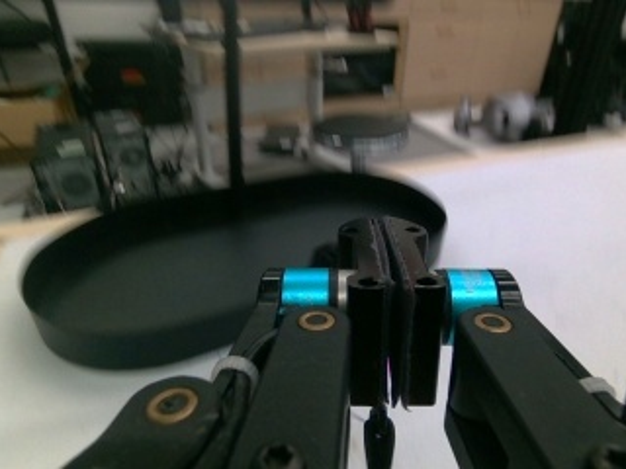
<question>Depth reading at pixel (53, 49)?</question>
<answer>238 centimeters</answer>
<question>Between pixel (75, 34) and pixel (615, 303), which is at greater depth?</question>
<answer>pixel (75, 34)</answer>
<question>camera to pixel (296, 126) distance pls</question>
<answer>241 centimeters</answer>
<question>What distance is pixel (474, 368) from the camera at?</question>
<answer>6 centimeters</answer>
